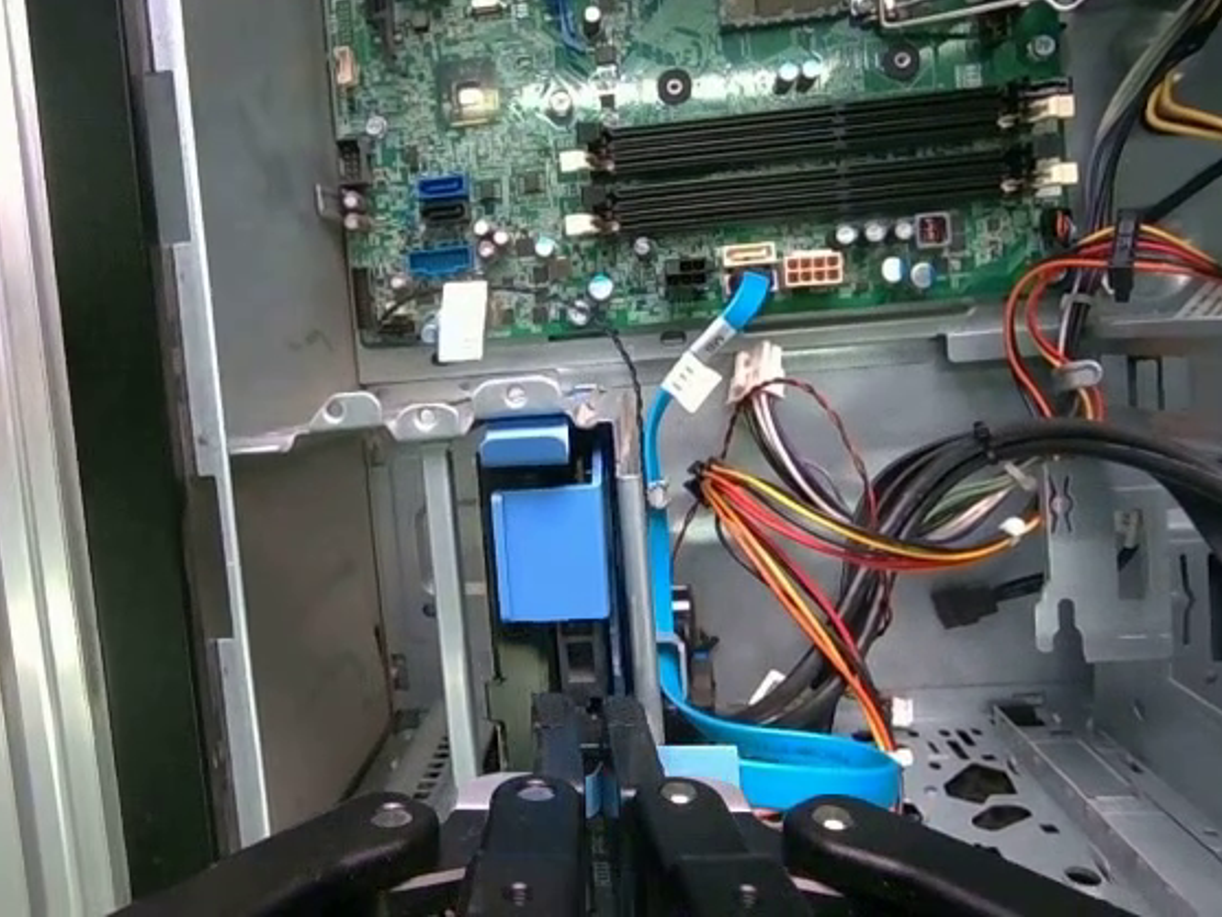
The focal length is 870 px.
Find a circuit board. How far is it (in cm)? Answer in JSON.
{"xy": [696, 5], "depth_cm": 29.4}
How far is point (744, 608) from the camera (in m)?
0.32
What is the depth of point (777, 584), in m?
0.25
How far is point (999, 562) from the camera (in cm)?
30.7
